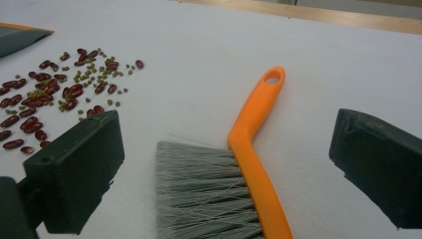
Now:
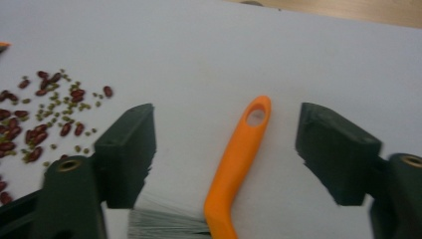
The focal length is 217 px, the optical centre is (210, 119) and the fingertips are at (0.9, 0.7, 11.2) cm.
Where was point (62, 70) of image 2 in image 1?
[99, 48]
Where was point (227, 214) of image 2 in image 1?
[250, 144]
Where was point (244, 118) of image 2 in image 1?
[262, 79]
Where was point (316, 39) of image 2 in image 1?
[322, 37]
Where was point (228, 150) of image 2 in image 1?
[248, 101]
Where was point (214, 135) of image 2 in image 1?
[234, 96]
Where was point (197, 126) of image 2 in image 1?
[218, 90]
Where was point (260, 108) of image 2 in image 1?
[275, 75]
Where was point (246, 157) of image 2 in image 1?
[265, 106]
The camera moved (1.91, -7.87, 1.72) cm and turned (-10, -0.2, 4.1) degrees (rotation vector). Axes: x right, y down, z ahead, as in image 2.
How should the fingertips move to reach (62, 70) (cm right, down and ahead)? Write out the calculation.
Match in image 1: (99, 48)
Lens distortion: small
With the camera's turn undone = (99, 48) rotated by (10, 0.2, -4.1) degrees = (85, 12)
Shift in y = 12 - 70 = -58 px
Pixels from centre = 12 - 119 = -107 px
Depth = (focal length · move down - pixels from centre · move ahead) / shift = (217 · (-7.87) - (-107) · 1.72) / (-58) = (-1707.79 - (-184.04)) / (-58) = -1523.75 / (-58) = 26.3 cm
Right of the camera ≈ -18.1 cm
Down from the camera ≈ -6.0 cm
From the fingertips = (right, down, depth) - fingertips = (-18.1, -6.0, 26.3) - (0.9, 0.7, 11.2) = (-19.0, -6.7, 15.1) cm
Is that point where the fingertips would close? no
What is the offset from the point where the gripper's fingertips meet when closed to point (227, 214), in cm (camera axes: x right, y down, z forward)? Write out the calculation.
Match in image 1: (250, 144)
Lens distortion: small
With the camera's turn undone = (250, 144) rotated by (10, 0.2, -4.1) degrees = (251, 103)
Shift in y = 103 - 214 = -111 px
Pixels from centre = 103 - 119 = -16 px
Depth = (focal length · move down - pixels from centre · move ahead) / shift = (217 · (-7.87) - (-16) · 1.72) / (-111) = (-1707.79 - (-27.52)) / (-111) = -1680.27 / (-111) = 15.1 cm
Right of the camera = (x - centre x) · depth / focal length = (227 - 210) · 15.1 / 217 = 1.2 cm
Down from the camera = (y - centre y) · depth / focal length = (214 - 119) · 15.1 / 217 = 6.6 cm
From the fingertips = (right, down, depth) - fingertips = (1.2, 6.6, 15.1) - (0.9, 0.7, 11.2) = (0.3, 5.9, 3.9) cm
Is that point where the fingertips would close? no
